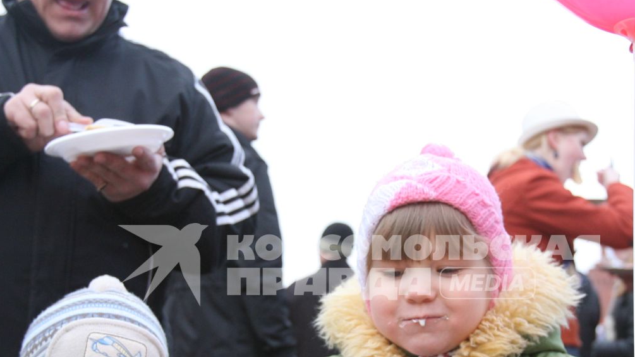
As far as I can tell, the pink knit hat is 1.4 m from the camera.
